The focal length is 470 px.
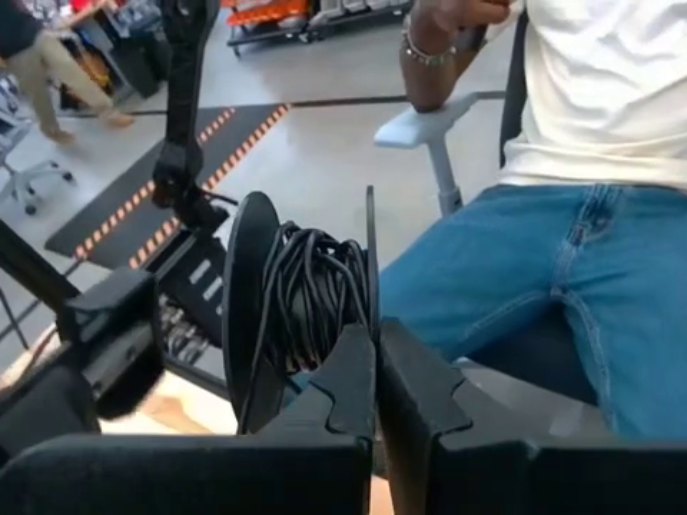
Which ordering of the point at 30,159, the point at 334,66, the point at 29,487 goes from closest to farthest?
the point at 29,487
the point at 334,66
the point at 30,159

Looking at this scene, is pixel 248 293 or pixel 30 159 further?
pixel 30 159

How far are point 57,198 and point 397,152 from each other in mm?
2550

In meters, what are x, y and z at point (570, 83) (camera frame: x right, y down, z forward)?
(0.341, -0.261, 0.701)

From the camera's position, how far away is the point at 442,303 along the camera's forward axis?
25.68 inches

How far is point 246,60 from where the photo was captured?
388.4 centimetres

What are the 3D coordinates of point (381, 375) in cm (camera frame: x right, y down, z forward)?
(0.7, 2.2, 8.6)

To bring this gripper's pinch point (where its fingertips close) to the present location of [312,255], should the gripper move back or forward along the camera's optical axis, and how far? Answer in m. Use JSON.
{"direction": "forward", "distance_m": 0.022}

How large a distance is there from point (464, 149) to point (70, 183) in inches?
113.96

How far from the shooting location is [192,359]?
0.79 meters

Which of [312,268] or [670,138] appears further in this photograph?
[670,138]

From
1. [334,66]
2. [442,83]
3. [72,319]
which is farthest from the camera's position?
[334,66]

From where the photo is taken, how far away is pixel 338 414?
0.202 ft

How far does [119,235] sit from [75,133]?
2.33 metres

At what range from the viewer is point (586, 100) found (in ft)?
2.25

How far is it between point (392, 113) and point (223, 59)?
2.42 meters

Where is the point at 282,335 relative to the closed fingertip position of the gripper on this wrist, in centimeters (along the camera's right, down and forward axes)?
(-2.5, 0.2, 1.9)

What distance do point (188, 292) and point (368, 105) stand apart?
206.1 centimetres

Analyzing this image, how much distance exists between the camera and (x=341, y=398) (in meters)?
0.07

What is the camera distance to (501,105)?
212.7 cm

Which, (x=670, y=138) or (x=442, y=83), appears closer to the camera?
(x=670, y=138)

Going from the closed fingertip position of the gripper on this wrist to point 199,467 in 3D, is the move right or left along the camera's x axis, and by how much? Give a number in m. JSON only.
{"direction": "left", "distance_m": 0.019}

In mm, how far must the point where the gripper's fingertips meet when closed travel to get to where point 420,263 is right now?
596

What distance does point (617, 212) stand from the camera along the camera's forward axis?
2.135ft

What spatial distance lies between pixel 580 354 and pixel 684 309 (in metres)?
0.14

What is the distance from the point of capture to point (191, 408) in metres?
0.55

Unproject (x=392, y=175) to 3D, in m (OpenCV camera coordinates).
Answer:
(0.215, -0.360, 2.045)
